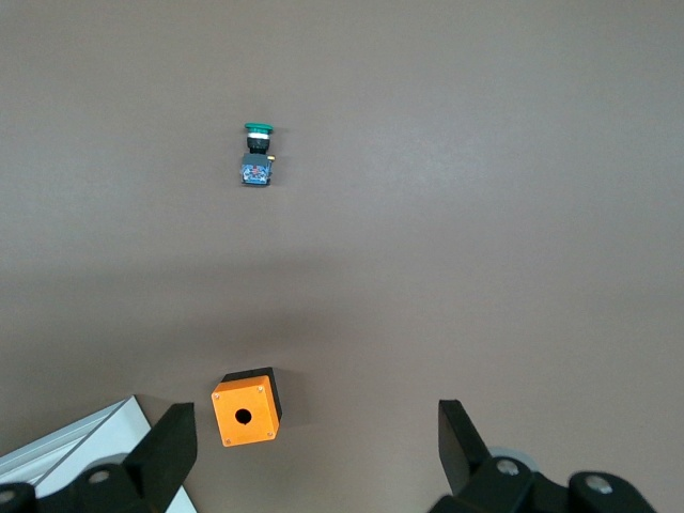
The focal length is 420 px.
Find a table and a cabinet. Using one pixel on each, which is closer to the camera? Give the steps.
Table: pixel (317, 442), depth ≈ 61.8 cm
Cabinet: pixel (246, 405), depth ≈ 54.3 cm
Comparison: 54.3 < 61.8
Closer: cabinet
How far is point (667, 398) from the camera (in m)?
0.598
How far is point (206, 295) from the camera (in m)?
0.588
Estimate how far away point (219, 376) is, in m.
0.605
